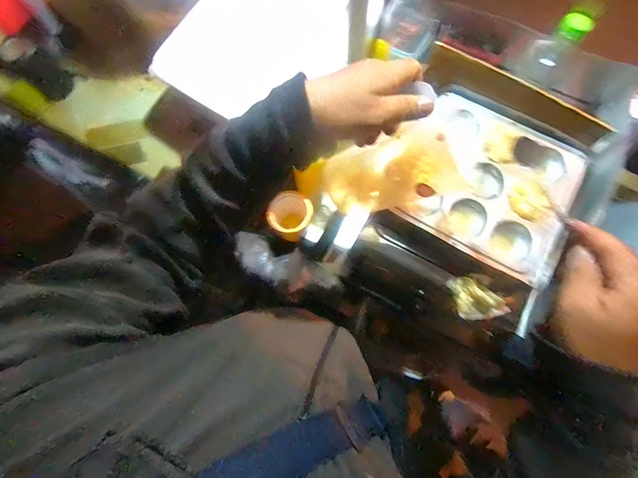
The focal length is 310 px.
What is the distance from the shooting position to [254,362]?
29.5 centimetres

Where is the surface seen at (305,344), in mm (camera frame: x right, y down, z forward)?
(-16, 129, 375)

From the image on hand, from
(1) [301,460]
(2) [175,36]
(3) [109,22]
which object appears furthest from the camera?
(3) [109,22]

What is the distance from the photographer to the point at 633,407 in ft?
0.913

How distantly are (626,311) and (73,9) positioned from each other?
946 millimetres

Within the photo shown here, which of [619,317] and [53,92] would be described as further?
[53,92]

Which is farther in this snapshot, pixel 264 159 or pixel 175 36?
pixel 175 36

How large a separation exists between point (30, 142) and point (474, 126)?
3.037 feet

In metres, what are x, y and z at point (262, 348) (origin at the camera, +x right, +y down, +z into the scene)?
(-0.059, 0.115, 0.323)

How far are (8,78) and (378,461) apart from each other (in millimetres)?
913

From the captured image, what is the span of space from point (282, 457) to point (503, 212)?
43.3 centimetres

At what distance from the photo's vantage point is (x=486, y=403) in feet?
1.282

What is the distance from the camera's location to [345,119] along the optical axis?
0.253 meters

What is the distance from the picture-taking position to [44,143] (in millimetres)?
715

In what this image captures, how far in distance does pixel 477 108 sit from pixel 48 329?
581 millimetres

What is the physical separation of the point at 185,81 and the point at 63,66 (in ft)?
0.951

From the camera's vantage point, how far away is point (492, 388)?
1.301 ft

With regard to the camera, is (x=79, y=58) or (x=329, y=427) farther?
(x=79, y=58)

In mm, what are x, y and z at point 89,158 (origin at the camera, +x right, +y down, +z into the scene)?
(-592, -208, 791)

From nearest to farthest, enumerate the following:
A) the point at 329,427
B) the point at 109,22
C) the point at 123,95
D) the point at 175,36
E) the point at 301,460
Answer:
the point at 301,460
the point at 329,427
the point at 175,36
the point at 109,22
the point at 123,95

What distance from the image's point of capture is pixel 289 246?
1.727ft

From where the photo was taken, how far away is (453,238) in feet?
1.496

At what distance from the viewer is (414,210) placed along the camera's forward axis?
0.479m
